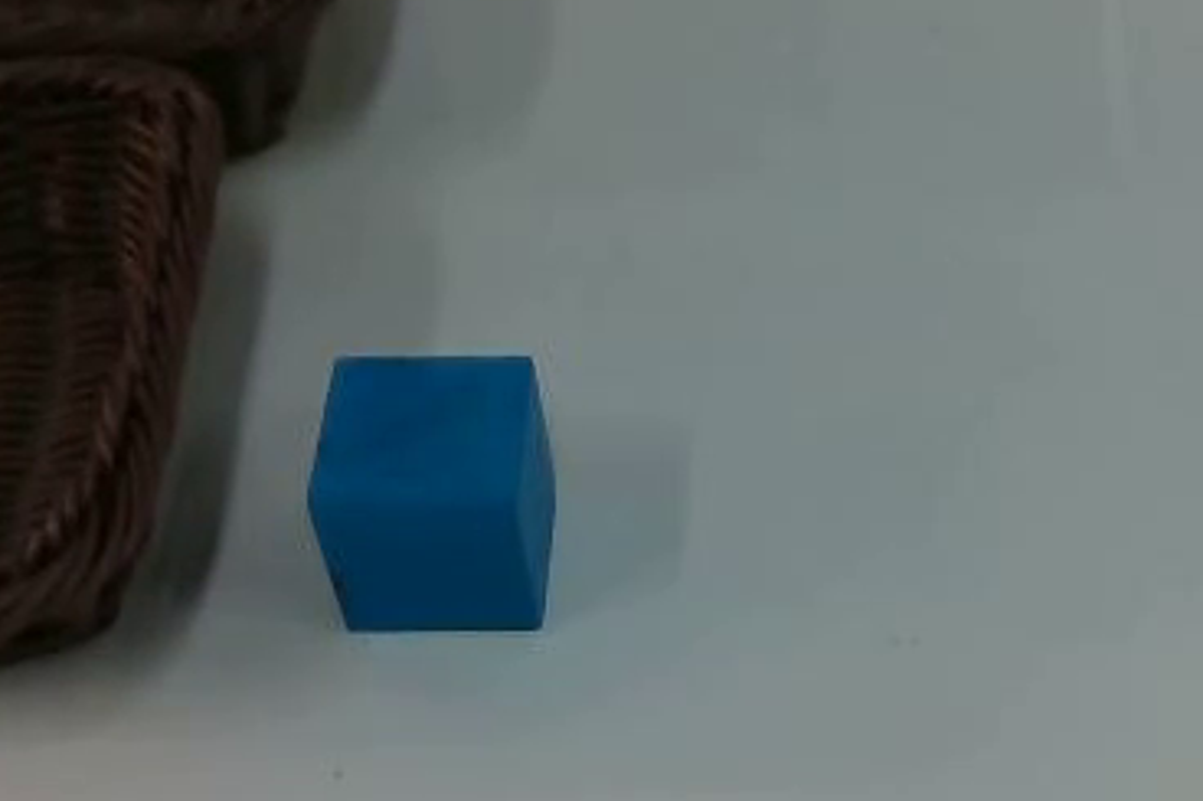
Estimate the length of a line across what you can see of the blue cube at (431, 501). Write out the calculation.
Actual span ≈ 6.7 cm
Opposite edges: (431, 357), (431, 629)
Span in the image = 629 - 357 = 272 px
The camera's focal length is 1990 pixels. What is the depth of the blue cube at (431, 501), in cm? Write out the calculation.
Distance from the camera = focal length × actual span / span in the image = 1990 × 6.7 / 272 = 49.0 cm
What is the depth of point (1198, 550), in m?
0.515
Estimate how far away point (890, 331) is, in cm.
57.0
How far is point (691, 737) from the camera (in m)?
0.479
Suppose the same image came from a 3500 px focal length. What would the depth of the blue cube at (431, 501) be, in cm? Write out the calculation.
Distance from the camera = focal length × actual span / span in the image = 3500 × 6.7 / 272 = 86.2 cm
